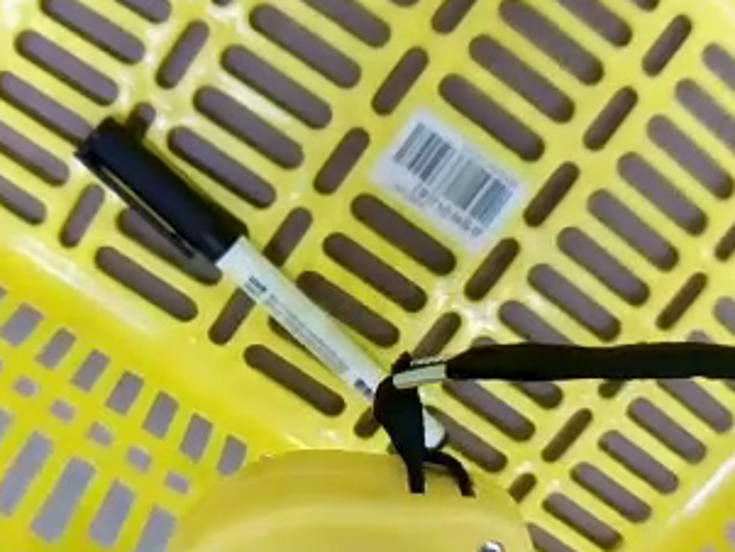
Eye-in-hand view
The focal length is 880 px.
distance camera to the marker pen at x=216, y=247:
10 inches.
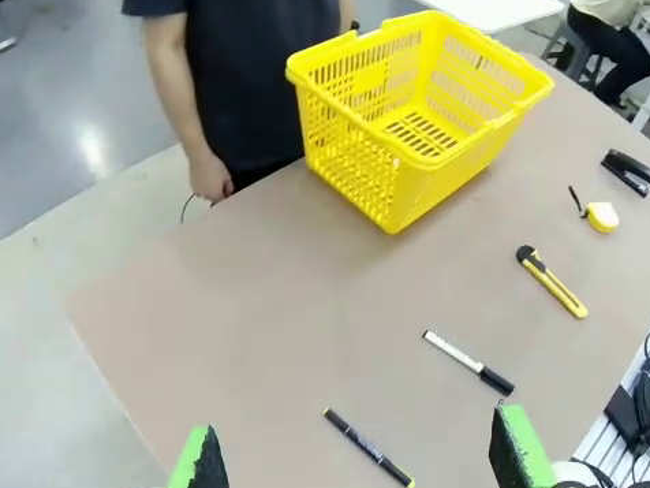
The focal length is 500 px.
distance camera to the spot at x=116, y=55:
99 inches.
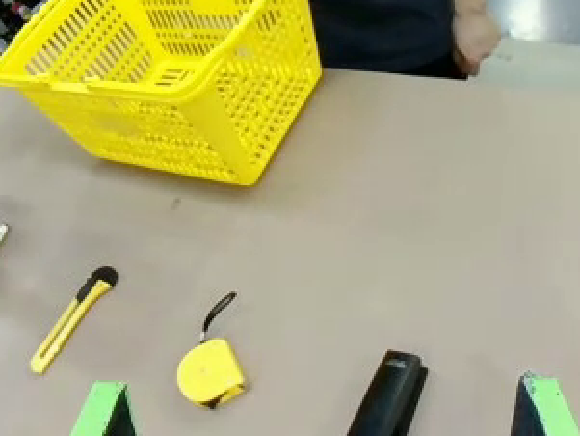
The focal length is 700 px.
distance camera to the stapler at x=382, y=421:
21 inches.
